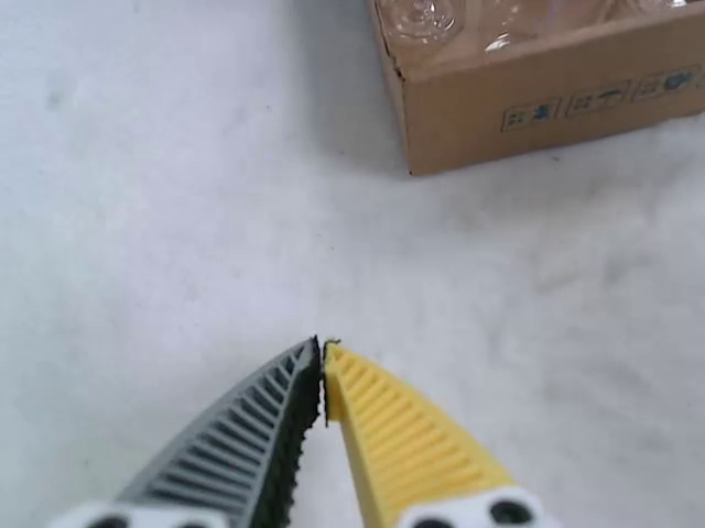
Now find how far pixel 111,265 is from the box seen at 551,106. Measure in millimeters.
Around 179 mm.
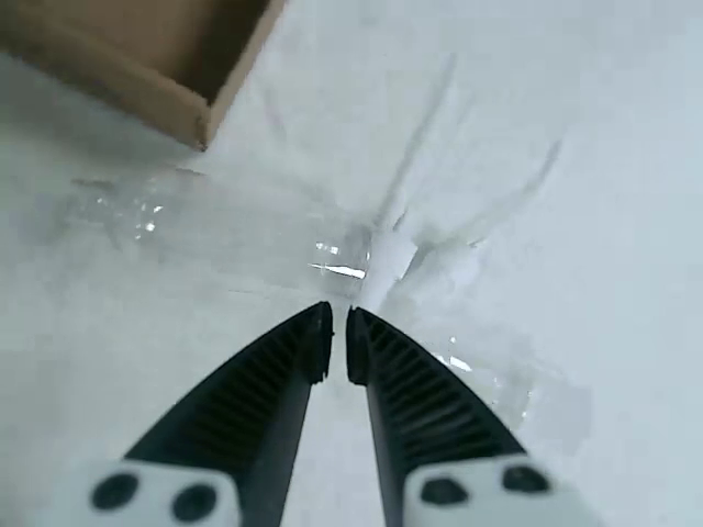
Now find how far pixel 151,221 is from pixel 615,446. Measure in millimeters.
Around 282 mm.
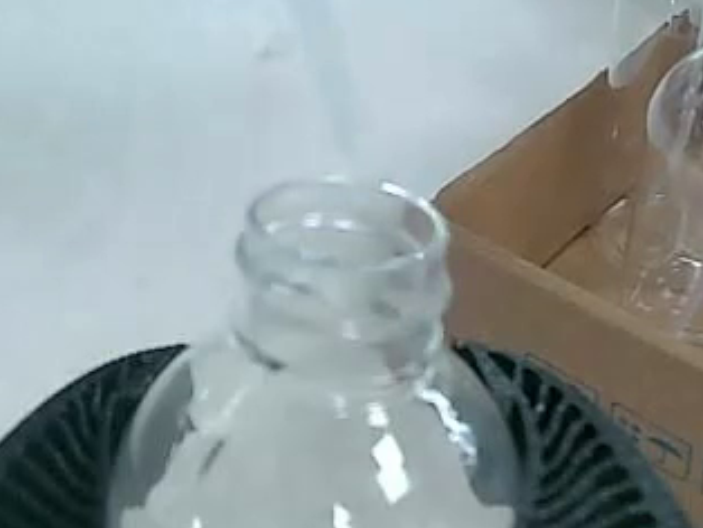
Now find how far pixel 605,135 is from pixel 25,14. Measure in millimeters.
Around 276 mm.
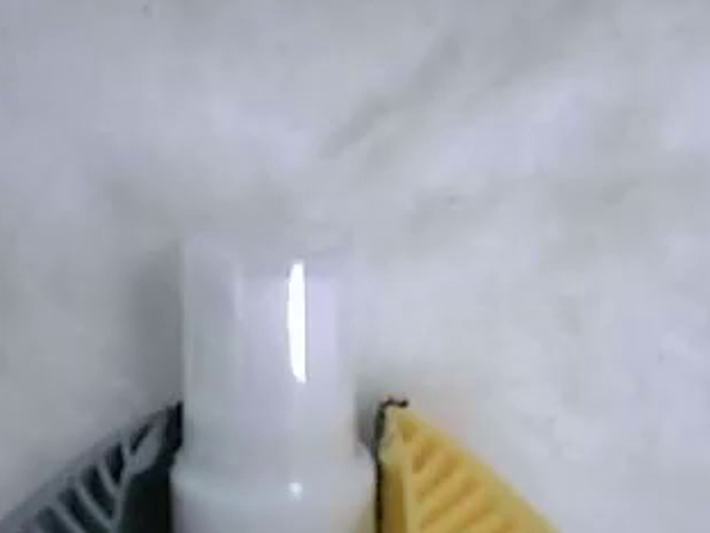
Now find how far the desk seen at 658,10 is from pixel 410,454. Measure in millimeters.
Around 59 mm.
